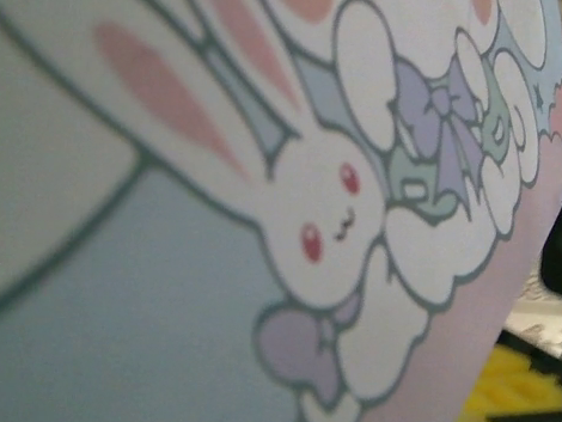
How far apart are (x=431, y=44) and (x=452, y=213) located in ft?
0.09

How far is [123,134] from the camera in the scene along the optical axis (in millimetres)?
38

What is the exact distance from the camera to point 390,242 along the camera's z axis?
6.0 cm

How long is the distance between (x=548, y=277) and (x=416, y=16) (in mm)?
124

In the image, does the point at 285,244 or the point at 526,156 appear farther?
the point at 526,156

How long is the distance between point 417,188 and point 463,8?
0.115 ft

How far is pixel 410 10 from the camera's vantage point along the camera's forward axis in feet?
0.23

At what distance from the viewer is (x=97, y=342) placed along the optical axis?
0.115 feet

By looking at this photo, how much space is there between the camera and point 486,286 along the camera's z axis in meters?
0.08

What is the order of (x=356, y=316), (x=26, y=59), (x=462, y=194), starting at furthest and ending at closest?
1. (x=462, y=194)
2. (x=356, y=316)
3. (x=26, y=59)

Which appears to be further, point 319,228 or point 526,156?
point 526,156

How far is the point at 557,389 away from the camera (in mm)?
124

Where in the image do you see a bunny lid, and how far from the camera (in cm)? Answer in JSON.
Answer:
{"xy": [140, 232], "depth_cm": 3.8}

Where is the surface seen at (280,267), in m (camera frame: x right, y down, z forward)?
(0.000, 0.006, 0.047)

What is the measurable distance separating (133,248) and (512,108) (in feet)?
0.27

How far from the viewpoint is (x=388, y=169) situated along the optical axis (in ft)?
0.20

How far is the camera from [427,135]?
69mm

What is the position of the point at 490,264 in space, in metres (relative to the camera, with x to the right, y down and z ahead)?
(0.036, 0.009, 0.078)
